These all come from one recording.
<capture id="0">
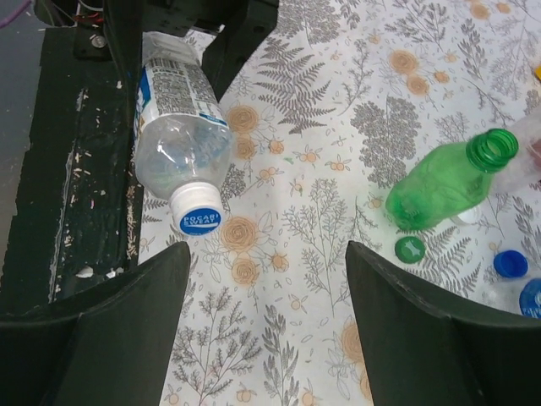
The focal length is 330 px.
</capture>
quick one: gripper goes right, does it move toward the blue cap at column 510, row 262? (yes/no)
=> Yes
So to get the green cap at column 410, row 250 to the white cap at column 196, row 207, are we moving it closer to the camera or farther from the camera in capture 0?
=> Closer
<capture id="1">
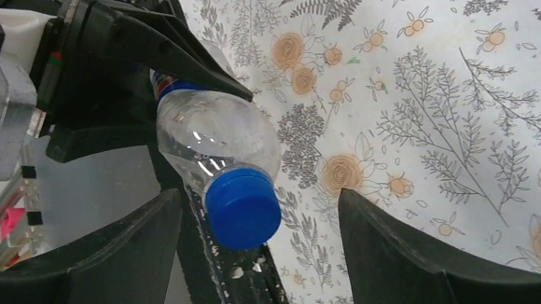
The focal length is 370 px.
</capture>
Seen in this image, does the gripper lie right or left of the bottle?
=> Right
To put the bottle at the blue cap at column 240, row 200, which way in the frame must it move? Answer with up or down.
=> Down
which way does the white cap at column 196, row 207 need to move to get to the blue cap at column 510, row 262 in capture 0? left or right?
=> Right
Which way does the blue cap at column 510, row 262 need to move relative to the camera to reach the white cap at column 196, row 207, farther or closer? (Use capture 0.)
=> Closer
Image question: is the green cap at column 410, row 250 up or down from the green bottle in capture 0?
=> Down
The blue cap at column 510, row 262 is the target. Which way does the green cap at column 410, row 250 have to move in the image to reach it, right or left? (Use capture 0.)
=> Right
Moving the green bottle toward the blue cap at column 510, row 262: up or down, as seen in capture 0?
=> Down
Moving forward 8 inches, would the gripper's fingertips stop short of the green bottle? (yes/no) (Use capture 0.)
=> No
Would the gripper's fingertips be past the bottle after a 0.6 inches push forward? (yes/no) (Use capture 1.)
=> No
